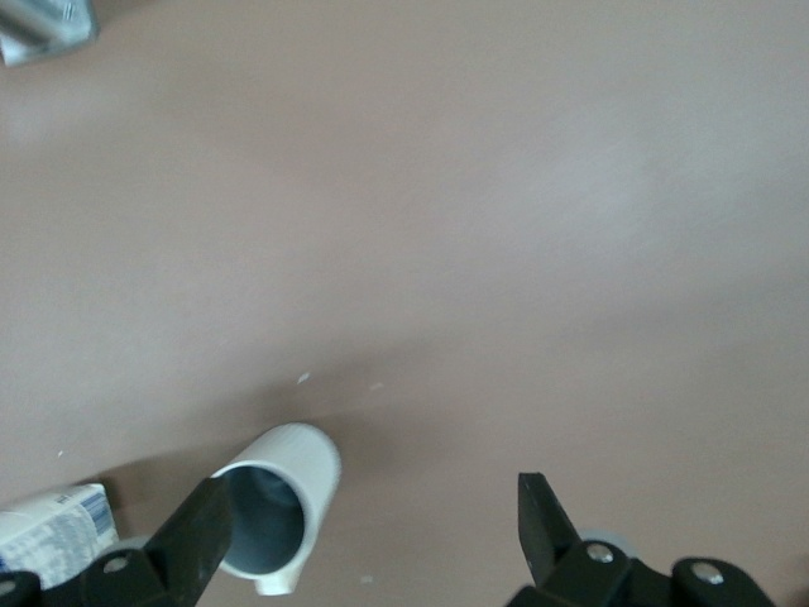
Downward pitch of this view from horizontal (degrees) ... 84°
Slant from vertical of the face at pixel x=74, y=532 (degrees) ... 8°
